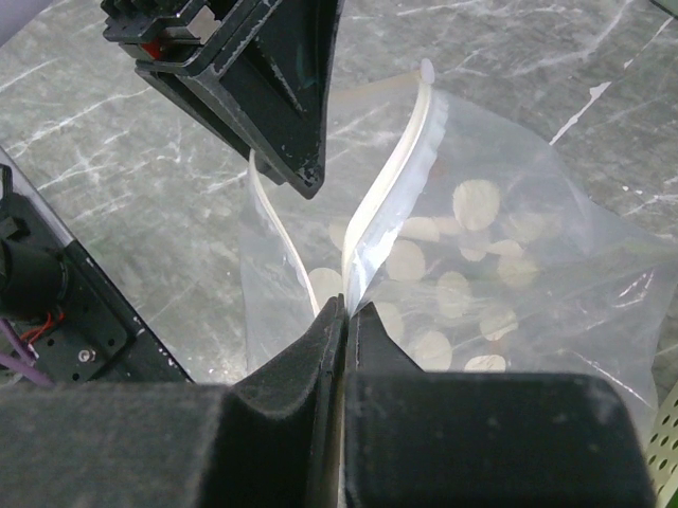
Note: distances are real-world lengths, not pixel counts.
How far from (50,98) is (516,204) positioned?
1.550ft

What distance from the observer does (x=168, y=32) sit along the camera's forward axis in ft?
0.488

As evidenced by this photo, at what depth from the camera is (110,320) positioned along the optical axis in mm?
405

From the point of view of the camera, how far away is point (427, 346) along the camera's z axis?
13.45 inches

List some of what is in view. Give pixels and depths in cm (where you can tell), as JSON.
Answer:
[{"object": "zip-top bag", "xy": [486, 243], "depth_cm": 34.2}, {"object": "white zipper", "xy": [390, 180]}]

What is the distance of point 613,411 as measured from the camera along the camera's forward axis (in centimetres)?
3.2

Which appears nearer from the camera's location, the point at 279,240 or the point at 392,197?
the point at 392,197

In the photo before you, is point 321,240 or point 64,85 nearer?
point 321,240

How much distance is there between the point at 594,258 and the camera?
1.076ft

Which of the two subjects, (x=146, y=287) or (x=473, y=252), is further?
(x=146, y=287)

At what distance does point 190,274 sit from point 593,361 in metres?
0.333

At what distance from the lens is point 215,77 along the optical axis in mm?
152

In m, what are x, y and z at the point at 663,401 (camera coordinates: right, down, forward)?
(0.236, 0.107, 0.316)

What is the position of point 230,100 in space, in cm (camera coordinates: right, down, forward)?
(-3.7, -5.3, 16.2)

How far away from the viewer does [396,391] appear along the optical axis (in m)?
0.033

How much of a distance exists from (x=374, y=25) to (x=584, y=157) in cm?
23.0

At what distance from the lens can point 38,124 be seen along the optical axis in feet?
1.590

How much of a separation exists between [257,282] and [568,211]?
25.9cm
